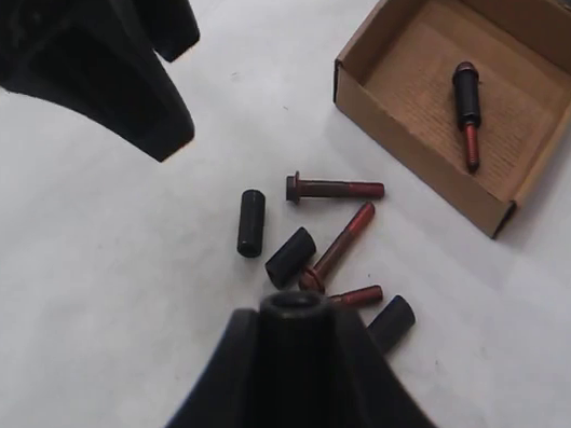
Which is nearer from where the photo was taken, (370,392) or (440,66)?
(370,392)

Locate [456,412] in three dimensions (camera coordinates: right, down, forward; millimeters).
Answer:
(87, 101, 278)

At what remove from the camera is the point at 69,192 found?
13.17 inches

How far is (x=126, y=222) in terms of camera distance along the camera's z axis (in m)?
0.326

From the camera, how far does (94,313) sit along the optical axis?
11.87 inches

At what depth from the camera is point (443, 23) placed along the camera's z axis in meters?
0.388

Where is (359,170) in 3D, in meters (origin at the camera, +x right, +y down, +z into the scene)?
(0.048, -0.028, 0.344)

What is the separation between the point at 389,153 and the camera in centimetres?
35.0

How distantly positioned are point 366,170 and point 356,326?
0.242 metres

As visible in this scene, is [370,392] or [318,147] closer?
[370,392]

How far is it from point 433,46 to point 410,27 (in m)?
0.024

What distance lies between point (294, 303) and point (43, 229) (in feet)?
0.852

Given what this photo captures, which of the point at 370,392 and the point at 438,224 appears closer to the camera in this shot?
the point at 370,392

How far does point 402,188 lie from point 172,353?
0.553 feet

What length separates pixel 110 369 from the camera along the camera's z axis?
28.9 centimetres

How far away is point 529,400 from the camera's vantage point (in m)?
0.280

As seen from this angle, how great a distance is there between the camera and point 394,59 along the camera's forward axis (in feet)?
1.238

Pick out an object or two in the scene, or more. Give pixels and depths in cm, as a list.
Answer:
- black sleeve (295, 304): 10.8 cm
